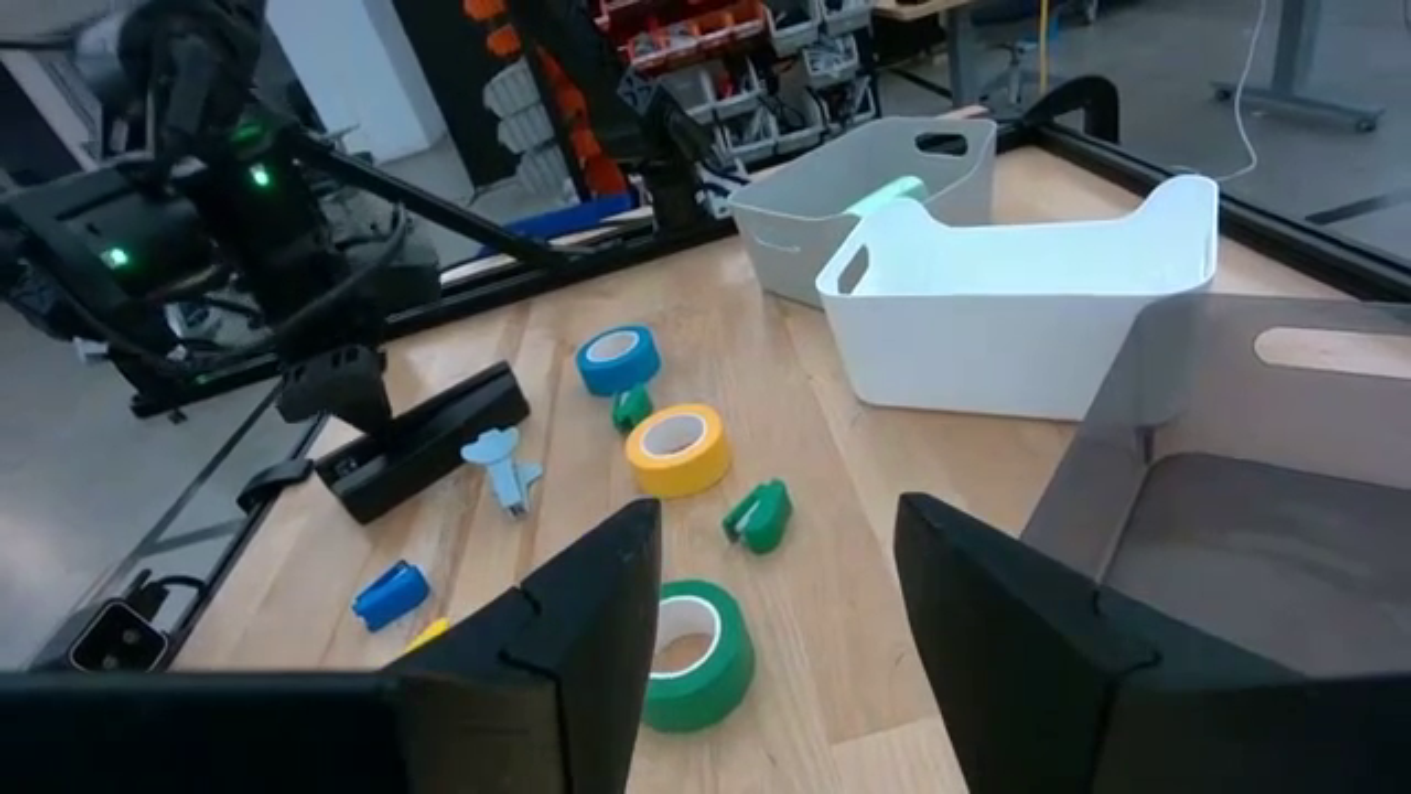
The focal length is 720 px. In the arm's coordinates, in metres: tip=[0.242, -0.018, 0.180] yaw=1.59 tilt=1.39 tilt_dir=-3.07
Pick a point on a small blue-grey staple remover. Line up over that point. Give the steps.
Small blue-grey staple remover: pixel (503, 468)
Where the gripper would land: below the picture
Gap right in the picture ≈ -0.188 m
Gap up in the picture ≈ 0.271 m
Picture right, in the arm's axes = (cos(yaw), sin(yaw)) = (cos(1.59), sin(1.59)) = (-0.019, 1.000)
Picture up, in the arm's axes = (-sin(yaw), cos(yaw)) = (-1.000, -0.019)
Move = gap right * picture right + gap up * picture up = -0.188 * (-0.019, 1.000) + 0.271 * (-1.000, -0.019) = (-0.267, -0.193) m
Target = tip + move = (0.242, -0.018) + (-0.267, -0.193) = (-0.025, -0.211) m
Distance to move = sqrt((-0.267)^2 + (-0.193)^2) = 0.329 m
Already lined up (within 0.02 m)? 0.329 >= 0.02, so no
